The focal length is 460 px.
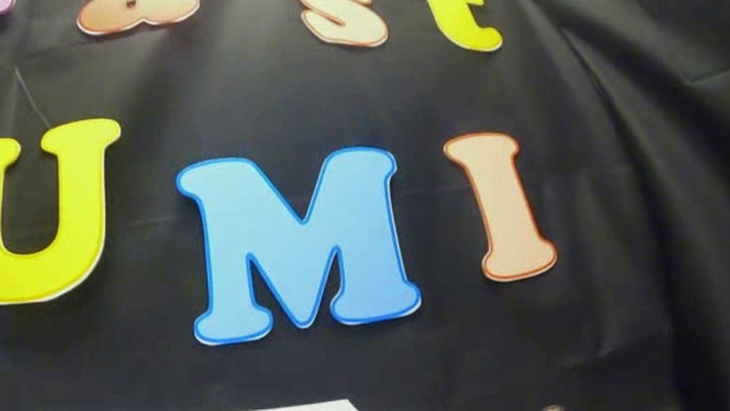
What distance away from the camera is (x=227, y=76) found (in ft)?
2.257

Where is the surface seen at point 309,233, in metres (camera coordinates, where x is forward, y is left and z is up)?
(0.645, 0.081, -0.046)

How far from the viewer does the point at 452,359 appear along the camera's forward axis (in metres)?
0.658

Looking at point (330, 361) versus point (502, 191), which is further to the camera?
point (502, 191)

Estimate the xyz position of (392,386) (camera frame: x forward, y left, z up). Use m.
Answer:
(0.615, -0.058, -0.298)

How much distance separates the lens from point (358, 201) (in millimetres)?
689

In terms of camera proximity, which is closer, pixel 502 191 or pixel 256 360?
pixel 256 360

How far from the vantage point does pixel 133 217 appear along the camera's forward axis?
22.14 inches

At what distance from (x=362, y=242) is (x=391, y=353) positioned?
192 mm

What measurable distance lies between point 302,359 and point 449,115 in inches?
21.28

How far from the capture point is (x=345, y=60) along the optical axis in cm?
77.3

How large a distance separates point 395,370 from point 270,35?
0.667 meters

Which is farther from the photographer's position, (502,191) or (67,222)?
(502,191)

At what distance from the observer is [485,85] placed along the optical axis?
0.855m

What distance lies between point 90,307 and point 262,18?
646 mm

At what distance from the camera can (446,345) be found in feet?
2.175

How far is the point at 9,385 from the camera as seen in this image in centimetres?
41.6

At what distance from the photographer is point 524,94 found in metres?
0.874

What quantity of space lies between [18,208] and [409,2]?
2.898 feet

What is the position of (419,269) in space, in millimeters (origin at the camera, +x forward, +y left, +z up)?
(689, -88, -109)

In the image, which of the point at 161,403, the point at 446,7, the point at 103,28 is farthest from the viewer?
the point at 446,7

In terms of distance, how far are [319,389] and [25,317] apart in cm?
44.3

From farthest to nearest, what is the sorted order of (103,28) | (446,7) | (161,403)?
1. (446,7)
2. (103,28)
3. (161,403)
